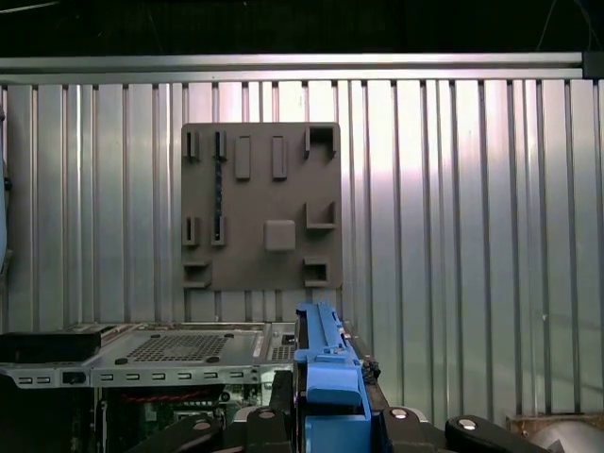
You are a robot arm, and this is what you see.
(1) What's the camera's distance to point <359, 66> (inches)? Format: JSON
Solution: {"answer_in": 19.6}
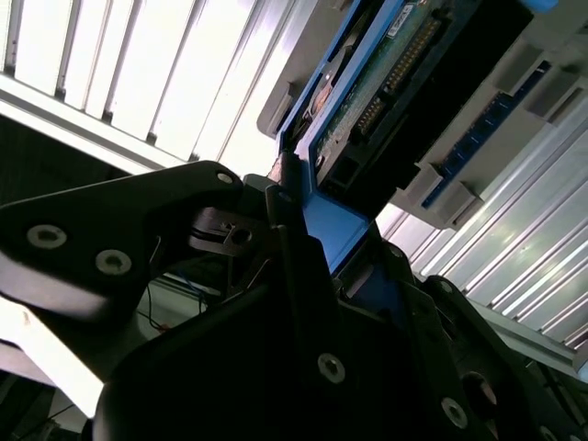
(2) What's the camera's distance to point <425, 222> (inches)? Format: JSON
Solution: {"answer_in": 14.0}
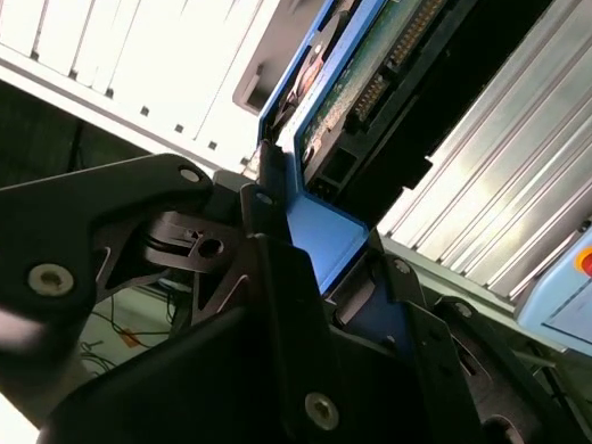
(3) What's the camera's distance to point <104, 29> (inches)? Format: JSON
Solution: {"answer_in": 17.1}
